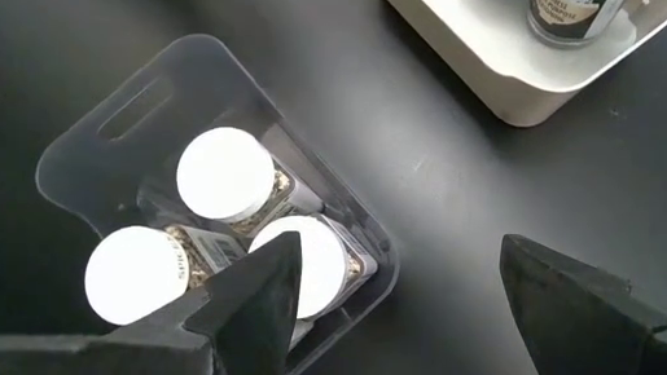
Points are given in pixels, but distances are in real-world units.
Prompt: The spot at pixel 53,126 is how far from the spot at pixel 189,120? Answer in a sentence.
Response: A string stretched from the spot at pixel 189,120 to the spot at pixel 53,126 would measure 140 mm.

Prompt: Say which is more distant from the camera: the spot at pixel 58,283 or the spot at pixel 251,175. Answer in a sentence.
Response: Of the spot at pixel 58,283 and the spot at pixel 251,175, the camera is farther from the spot at pixel 58,283.

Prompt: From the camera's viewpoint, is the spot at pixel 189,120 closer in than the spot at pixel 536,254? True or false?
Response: false

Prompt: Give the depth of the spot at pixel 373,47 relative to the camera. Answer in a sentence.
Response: The camera sees the spot at pixel 373,47 at a depth of 322 mm.

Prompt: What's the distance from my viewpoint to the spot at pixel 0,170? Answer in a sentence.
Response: The picture puts the spot at pixel 0,170 at a depth of 370 mm.

